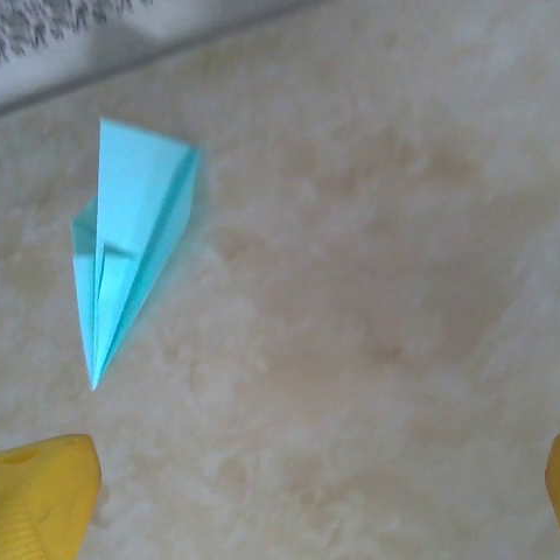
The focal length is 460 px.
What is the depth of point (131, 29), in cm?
49.3
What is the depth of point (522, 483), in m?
0.215
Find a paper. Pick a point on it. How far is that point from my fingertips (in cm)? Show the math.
Where the fingertips would meet: at (324, 458), depth ≈ 9.3 cm
Paper: at (127, 232), depth ≈ 34.6 cm
Forward = object depth - fingertip depth = 34.6 - 9.3 = 25.3 cm
Right of the fingertips ≈ -14.7 cm
Down from the fingertips ≈ -7.5 cm
Straight-line distance = √(forward² + right² + down²) = √(25.3² + (-14.7)² + (-7.5)²) = 30.2 cm
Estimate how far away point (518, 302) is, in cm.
25.1
